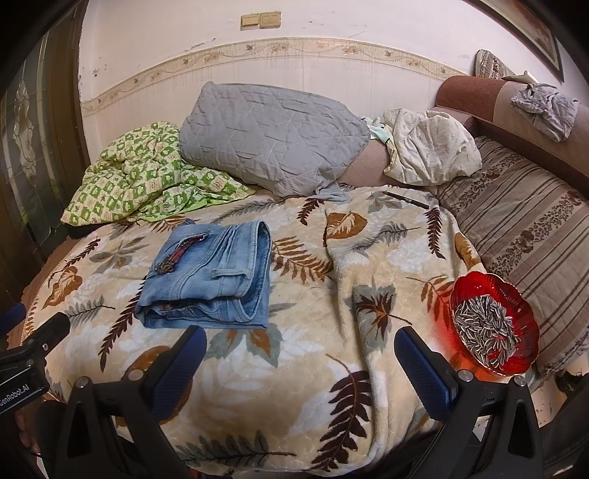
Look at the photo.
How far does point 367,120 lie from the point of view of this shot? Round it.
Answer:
74 cm
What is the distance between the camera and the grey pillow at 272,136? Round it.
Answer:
57 cm
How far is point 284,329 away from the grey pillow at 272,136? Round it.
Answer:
51 cm
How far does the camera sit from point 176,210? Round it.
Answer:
56 cm
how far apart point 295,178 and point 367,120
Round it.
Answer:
47 cm
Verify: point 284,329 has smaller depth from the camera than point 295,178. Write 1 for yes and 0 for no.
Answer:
1
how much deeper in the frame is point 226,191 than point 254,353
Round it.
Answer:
35 cm
